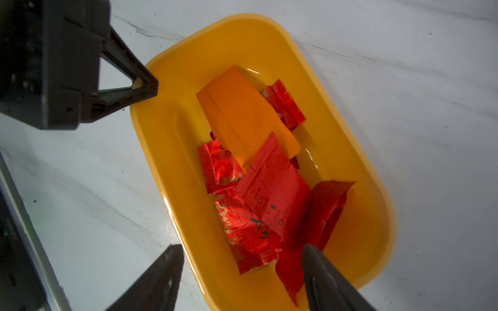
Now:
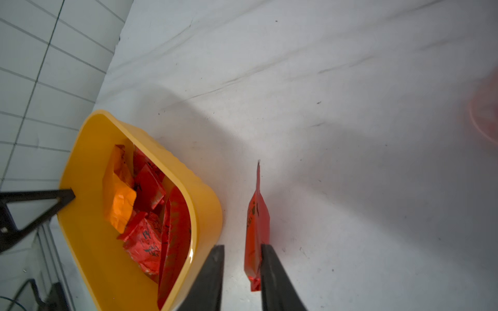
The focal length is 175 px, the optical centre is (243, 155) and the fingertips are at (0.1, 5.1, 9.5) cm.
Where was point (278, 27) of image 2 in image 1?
[430, 40]
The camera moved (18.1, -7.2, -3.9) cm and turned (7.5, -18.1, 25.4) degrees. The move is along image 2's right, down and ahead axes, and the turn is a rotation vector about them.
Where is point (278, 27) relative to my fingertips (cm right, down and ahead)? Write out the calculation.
Same point in image 1: (430, 40)
Lens distortion: small
Without the rotation = (430, 40) rotated by (-7.5, 18.1, -25.4) degrees = (463, -70)
Disparity in x = 463 - 278 = 185 px
Pixels from centre = 463 - 243 = 220 px
Depth = (focal length * move right - pixels from centre * move ahead) / disparity = (175 * 18.1 - 220 * (-3.9)) / 185 = (3167.5 - (-858)) / 185 = 4025.5 / 185 = 21.8 cm
Right of the camera ≈ 4.4 cm
Down from the camera ≈ -15.0 cm
From the fingertips = (right, down, depth) - fingertips = (4.4, -15.0, 21.8) - (0.1, 5.1, 9.5) = (4.3, -20.1, 12.3) cm
Between the fingers? no
